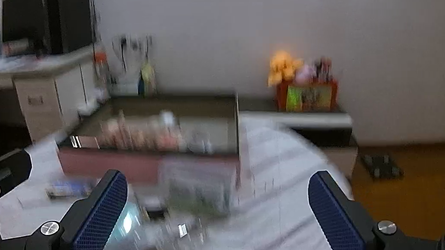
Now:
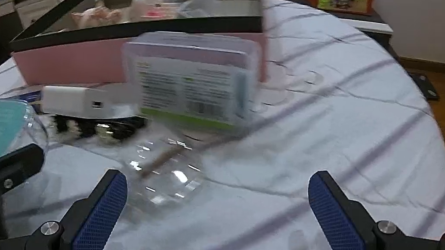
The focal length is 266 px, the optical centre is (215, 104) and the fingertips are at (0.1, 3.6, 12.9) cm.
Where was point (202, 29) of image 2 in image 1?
[201, 158]
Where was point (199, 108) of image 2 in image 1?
[202, 201]
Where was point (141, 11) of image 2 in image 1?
[157, 135]
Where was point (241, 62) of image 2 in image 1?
[226, 179]
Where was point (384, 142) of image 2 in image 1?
[306, 220]
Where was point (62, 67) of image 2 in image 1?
[96, 167]
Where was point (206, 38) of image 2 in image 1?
[204, 163]
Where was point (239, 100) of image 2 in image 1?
[226, 199]
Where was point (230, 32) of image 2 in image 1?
[219, 158]
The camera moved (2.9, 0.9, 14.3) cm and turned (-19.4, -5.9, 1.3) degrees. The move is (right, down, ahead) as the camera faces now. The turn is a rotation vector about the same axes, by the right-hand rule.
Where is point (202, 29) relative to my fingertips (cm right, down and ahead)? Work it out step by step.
Match in image 1: (201, 158)
Lens distortion: too large to triangulate
Depth ≈ 19.1 cm
Right of the camera ≈ -1.0 cm
Down from the camera ≈ -5.6 cm
From the fingertips = (right, down, depth) − fingertips = (-1.0, -5.6, 19.1) − (0.1, 3.6, 12.9) = (-1.1, -9.2, 6.2) cm
If I closed now, would that point be between the fingertips? no
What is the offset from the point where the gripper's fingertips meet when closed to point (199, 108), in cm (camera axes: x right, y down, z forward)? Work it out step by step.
Match in image 1: (202, 201)
Lens distortion: small
Corrected for the turn = (202, 201) rotated by (19.4, 5.9, -1.3) degrees = (231, 107)
Disparity in x = 231 − 199 = 32 px
Pixels from centre = 231 − 215 = 16 px
Depth = (focal length × move right − pixels from centre × move ahead) / disparity = (266 × 2.9 − 16 × 14.3) / 32 = (771.4 − 228.8) / 32 = 542.6 / 32 = 17.0 cm
Right of the camera = (x − centre x) × depth / focal length = (199 − 215) × 17.0 / 266 = -1.0 cm
Down from the camera = (y − centre y) × depth / focal length = (108 − 104) × 17.0 / 266 = 0.3 cm
From the fingertips = (right, down, depth) − fingertips = (-1.0, 0.3, 17.0) − (0.1, 3.6, 12.9) = (-1.1, -3.3, 4.1) cm
If I closed now, would that point be between the fingertips? no
